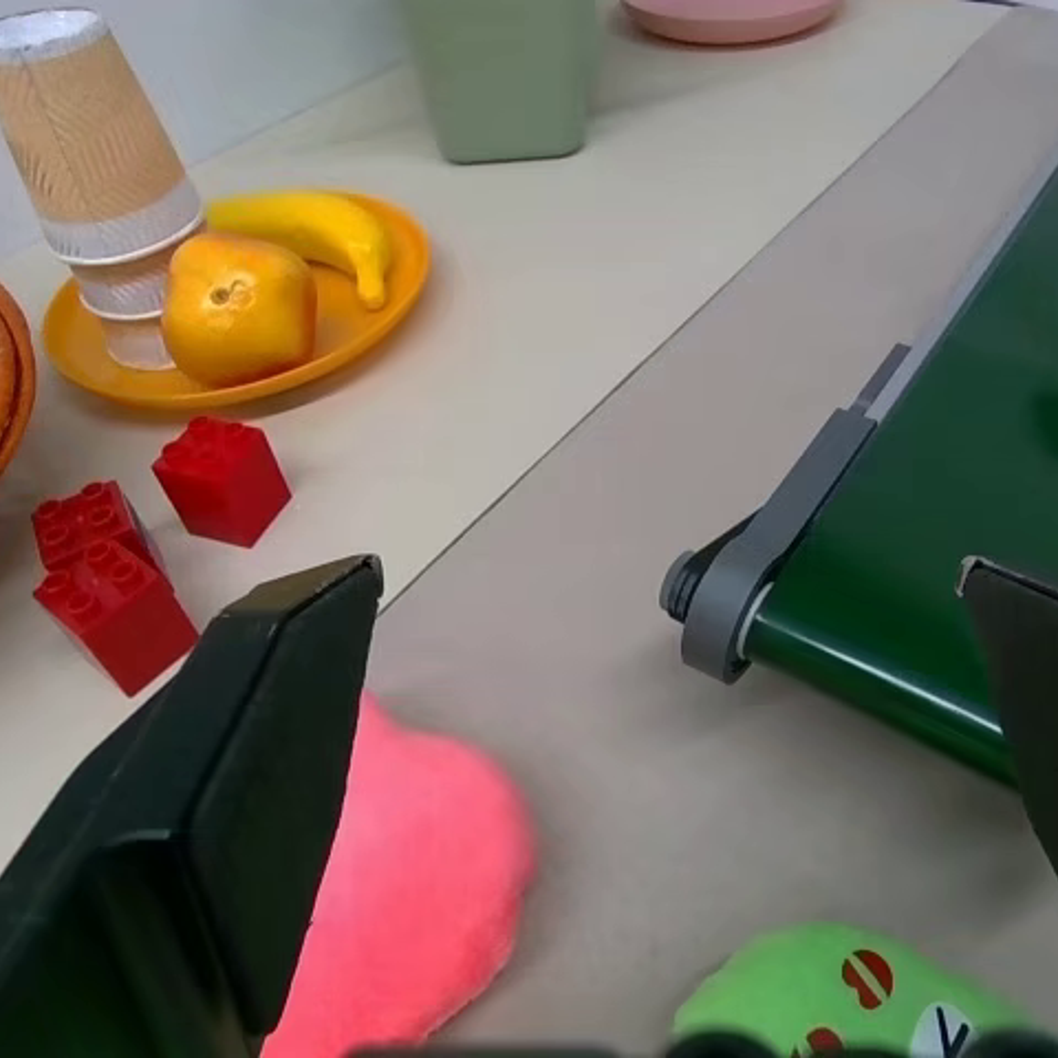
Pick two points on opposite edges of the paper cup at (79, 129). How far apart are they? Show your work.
Actual size ≈ 5.8 cm
Edges: (15, 156), (149, 101)
Size in pixels = sqrt((149 - 15)^2 + (156 - 101)^2) = 145 px
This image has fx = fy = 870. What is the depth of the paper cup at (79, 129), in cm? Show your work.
Distance from the camera = focal length * actual size / size in pixels = 870 * 5.8 / 145 = 34.8 cm
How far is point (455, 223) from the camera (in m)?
0.50
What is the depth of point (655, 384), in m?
0.39
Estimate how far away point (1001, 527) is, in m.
0.23
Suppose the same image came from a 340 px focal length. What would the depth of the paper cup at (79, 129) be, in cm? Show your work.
Distance from the camera = focal length * actual size / size in pixels = 340 * 5.8 / 145 = 13.6 cm
